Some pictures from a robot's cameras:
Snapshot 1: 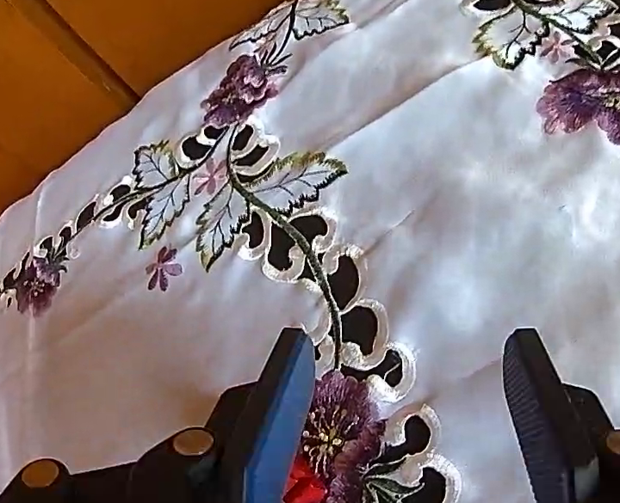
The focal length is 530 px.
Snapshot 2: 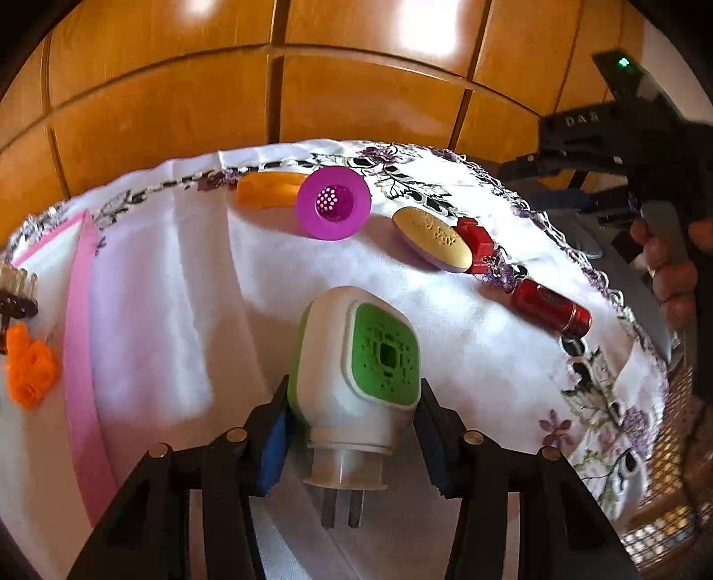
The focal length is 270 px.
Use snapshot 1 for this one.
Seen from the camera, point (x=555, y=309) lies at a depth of 7.1 inches.
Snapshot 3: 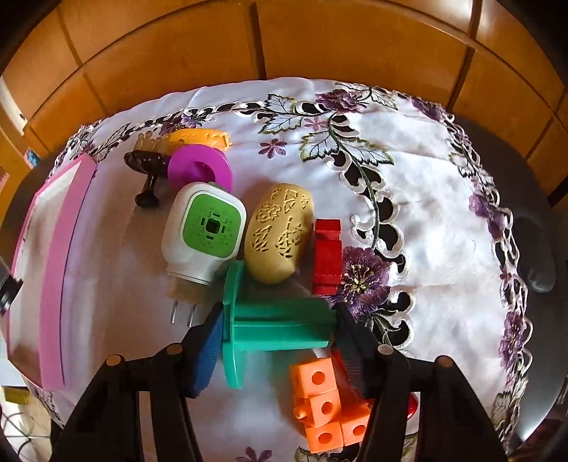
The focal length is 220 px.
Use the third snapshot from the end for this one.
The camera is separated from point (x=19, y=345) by 13.7 inches.
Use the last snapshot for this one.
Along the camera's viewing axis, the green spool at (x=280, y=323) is 4.0 inches out.
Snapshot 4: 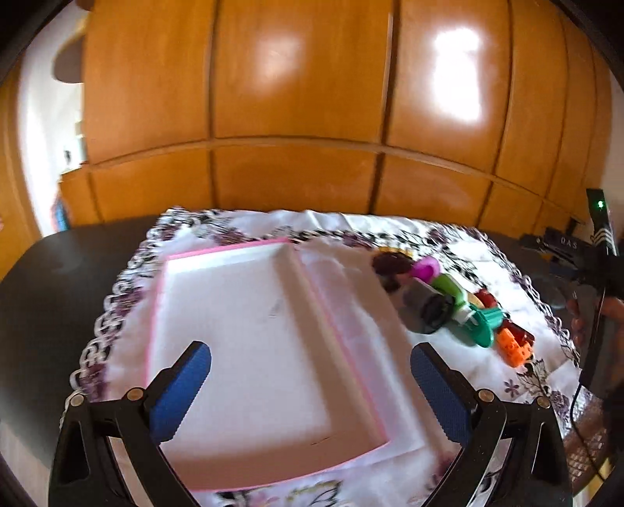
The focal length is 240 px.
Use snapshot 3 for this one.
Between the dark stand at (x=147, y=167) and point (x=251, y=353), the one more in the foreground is point (x=251, y=353).
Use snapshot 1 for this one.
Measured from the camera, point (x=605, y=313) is 6.6 inches away.
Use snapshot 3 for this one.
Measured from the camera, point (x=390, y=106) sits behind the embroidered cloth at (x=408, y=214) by 2.5 inches.
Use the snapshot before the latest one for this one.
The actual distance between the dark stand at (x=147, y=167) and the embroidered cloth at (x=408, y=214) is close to 8.9 inches.
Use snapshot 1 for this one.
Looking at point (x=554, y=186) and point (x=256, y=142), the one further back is point (x=256, y=142).
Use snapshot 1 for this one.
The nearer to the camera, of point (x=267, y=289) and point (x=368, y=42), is point (x=267, y=289).
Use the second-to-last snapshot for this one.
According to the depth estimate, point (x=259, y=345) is 4.0 inches from the camera.
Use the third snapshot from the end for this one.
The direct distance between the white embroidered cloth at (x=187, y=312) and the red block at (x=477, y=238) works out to 8.0 inches.
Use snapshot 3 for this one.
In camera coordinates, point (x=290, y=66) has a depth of 11.2 inches.
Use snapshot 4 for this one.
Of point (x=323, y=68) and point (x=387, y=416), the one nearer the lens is point (x=387, y=416).
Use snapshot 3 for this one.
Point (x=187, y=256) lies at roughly 4.6 inches from the camera.
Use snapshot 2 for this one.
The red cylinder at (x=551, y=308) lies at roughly 6.5 inches from the camera.
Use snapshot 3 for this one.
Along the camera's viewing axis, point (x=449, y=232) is 6.0 inches out.
